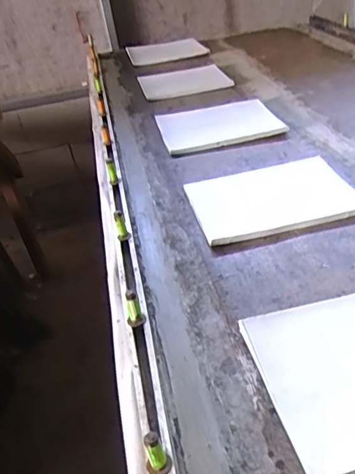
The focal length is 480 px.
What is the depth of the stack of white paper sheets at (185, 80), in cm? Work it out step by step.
Endpoints: (141, 90), (228, 76)
Real size: about 26.7 cm
Size in the image = sqrt((228 - 141)^2 + (90 - 76)^2) = 88 px
Depth = focal length * real size / size in the image = 480 * 26.7 / 88 = 145.6 cm
